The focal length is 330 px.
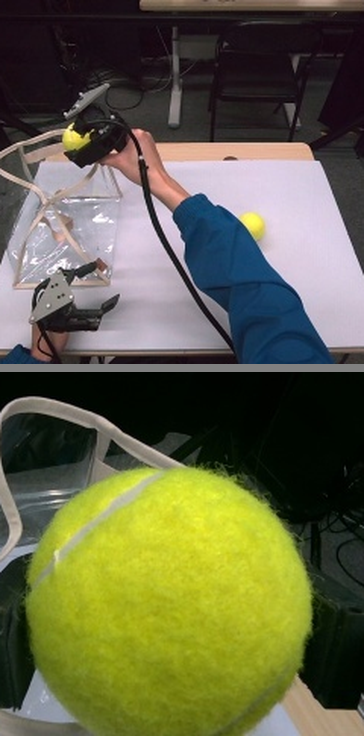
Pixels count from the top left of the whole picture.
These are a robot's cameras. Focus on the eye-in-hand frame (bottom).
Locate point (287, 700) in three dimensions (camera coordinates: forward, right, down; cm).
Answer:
(38.7, 11.5, 16.2)

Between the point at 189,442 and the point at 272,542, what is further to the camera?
the point at 189,442

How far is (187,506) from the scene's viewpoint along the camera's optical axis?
6.6 centimetres

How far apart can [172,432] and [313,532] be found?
77.3 cm

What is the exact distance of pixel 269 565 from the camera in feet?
0.22

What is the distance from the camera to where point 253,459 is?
5.356 feet

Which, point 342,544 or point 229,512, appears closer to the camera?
point 229,512

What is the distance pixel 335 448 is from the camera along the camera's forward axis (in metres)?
1.37

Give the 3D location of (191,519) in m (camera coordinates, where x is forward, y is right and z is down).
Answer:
(0.065, 0.002, -0.007)

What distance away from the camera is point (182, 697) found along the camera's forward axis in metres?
0.06

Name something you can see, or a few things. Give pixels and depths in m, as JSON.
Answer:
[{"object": "tennis ball", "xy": [170, 599], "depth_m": 0.061}]

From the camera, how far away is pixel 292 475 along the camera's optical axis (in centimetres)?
154.3

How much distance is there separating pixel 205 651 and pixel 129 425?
1.37 meters

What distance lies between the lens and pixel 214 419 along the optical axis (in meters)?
1.37

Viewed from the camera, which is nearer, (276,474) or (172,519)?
(172,519)

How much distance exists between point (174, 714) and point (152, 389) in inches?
51.73

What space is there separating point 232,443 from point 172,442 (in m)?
0.27

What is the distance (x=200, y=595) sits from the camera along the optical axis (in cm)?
6.2
